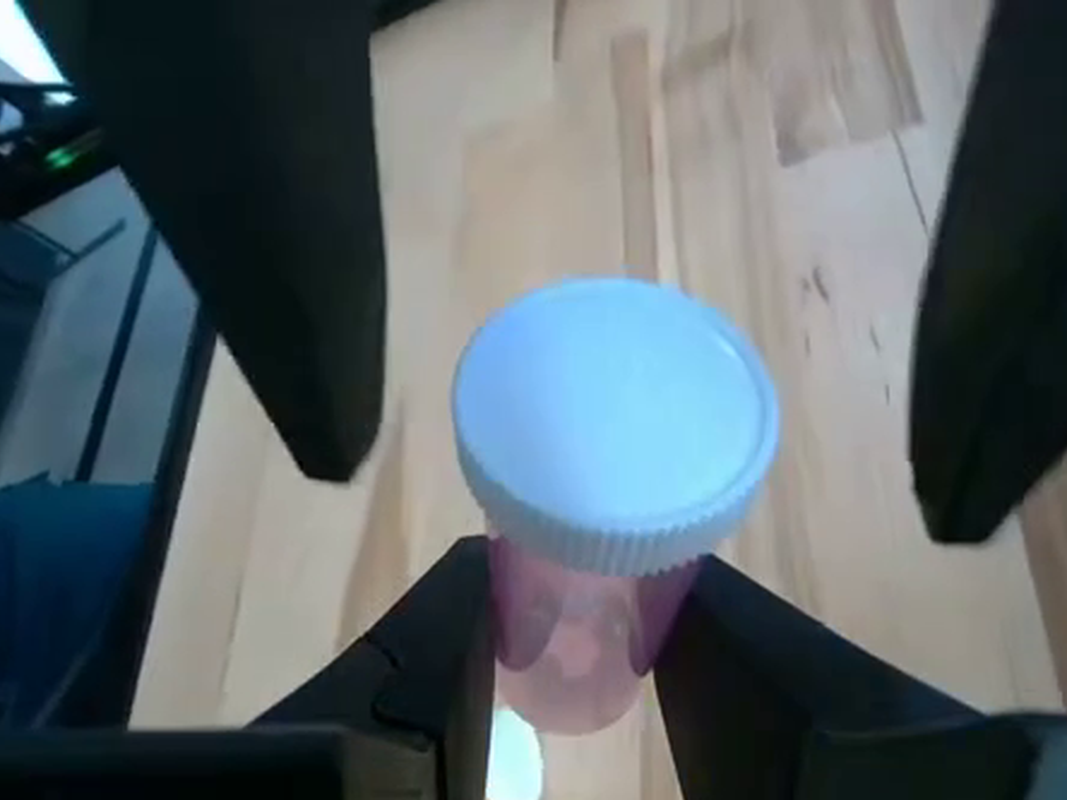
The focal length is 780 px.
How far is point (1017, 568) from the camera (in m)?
0.182
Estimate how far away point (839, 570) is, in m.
0.201
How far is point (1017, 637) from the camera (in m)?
0.177
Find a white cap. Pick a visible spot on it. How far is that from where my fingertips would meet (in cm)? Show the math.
Where the fingertips would meet: pixel (576, 566), depth ≈ 10.9 cm
White cap: pixel (616, 407), depth ≈ 6.3 cm
Forward = object depth − fingertip depth = 6.3 − 10.9 = -4.6 cm
Right of the fingertips ≈ -0.1 cm
Down from the fingertips ≈ -2.1 cm
Straight-line distance = √(forward² + right² + down²) = √((-4.6)² + (-0.1)² + (-2.1)²) = 5.1 cm
